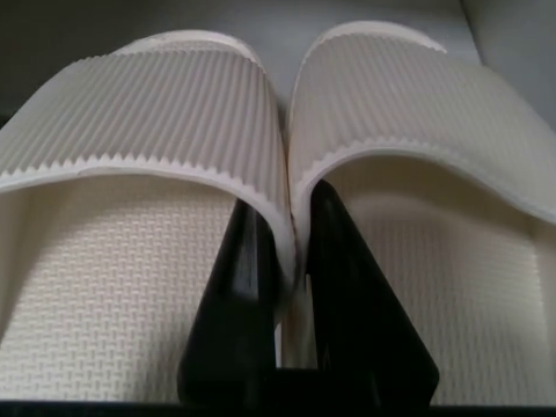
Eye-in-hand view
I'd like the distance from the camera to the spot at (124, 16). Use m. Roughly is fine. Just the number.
0.24
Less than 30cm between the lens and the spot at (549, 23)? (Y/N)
Y.
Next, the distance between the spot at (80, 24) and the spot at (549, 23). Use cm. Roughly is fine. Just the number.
26
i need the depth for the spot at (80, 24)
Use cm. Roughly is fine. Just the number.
23
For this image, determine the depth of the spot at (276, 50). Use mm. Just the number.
226
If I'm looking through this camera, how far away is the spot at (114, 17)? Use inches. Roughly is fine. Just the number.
9
